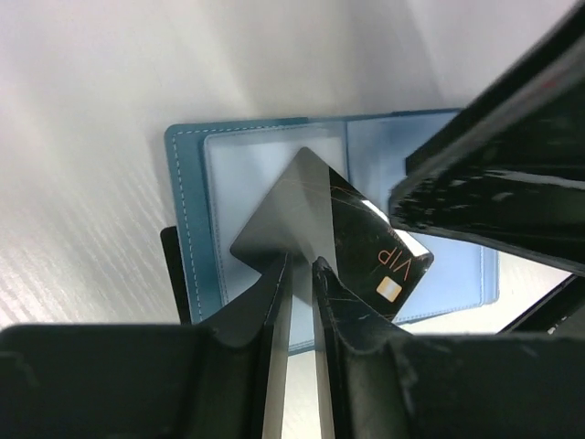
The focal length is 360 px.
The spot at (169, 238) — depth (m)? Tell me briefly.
The camera is separated from the spot at (169, 238) by 0.141 m.
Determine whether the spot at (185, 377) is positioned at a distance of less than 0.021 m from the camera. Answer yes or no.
No.
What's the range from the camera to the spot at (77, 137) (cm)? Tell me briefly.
The spot at (77, 137) has a depth from the camera of 12.7 cm.
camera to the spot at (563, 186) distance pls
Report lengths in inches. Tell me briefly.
The spot at (563, 186) has a depth from the camera of 3.6 in.
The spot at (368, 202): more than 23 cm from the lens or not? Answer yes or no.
No.
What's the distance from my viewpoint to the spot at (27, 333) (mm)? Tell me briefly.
In this image, the depth of the spot at (27, 333) is roughly 34 mm.
